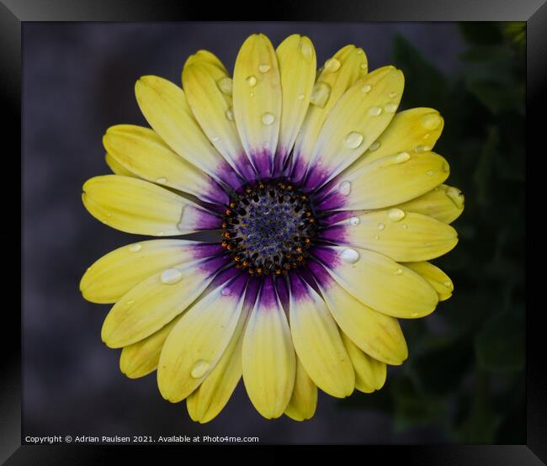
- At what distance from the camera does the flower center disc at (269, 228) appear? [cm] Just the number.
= 12.7
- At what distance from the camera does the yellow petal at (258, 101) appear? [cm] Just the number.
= 12.0
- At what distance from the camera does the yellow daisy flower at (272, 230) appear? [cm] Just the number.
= 12.7
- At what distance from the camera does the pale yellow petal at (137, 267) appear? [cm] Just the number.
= 12.3
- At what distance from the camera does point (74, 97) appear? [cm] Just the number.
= 13.4
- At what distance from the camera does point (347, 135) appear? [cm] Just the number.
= 12.0
